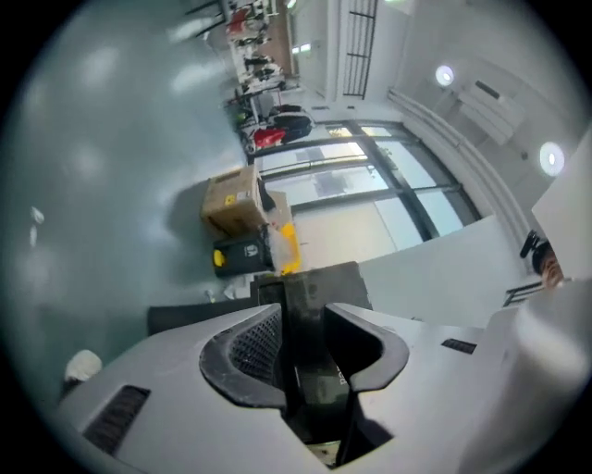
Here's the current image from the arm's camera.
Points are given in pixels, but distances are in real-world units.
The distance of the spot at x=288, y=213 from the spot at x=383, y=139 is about 3.14 m.
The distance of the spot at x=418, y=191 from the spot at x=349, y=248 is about 1.68 m.
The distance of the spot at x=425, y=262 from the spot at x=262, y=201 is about 1.81 m.
